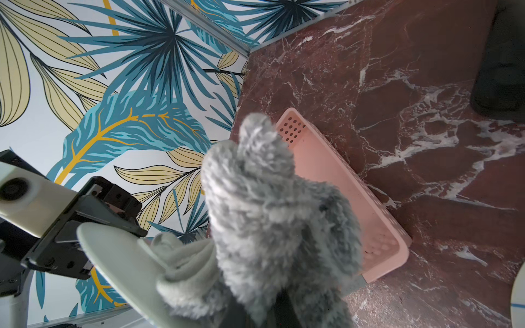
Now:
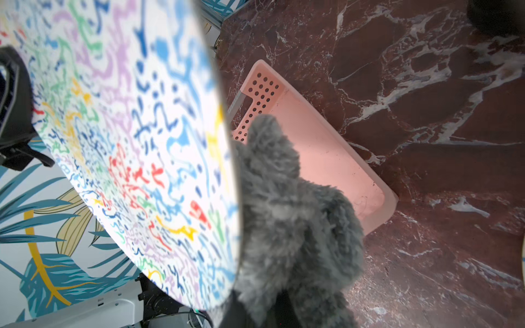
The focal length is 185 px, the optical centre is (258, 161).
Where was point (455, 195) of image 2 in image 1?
[459, 243]
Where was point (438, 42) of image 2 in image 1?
[448, 113]
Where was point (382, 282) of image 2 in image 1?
[397, 309]
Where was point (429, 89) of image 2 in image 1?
[440, 151]
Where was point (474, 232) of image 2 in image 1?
[475, 277]
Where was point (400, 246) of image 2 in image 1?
[413, 280]
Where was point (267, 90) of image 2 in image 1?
[295, 129]
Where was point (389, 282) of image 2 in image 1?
[403, 310]
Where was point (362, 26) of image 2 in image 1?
[382, 85]
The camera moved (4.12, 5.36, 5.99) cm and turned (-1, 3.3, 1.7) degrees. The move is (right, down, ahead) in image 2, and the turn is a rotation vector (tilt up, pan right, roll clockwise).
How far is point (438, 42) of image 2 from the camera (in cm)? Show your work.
Match in image 1: (448, 113)
Lens distortion: small, but non-square pixels can throw off triangulation
Estimated depth ≈ 21.5 cm
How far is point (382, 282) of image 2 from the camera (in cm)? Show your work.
Match in image 1: (397, 309)
Lens distortion: small, but non-square pixels can throw off triangulation
Estimated depth ≈ 22.1 cm
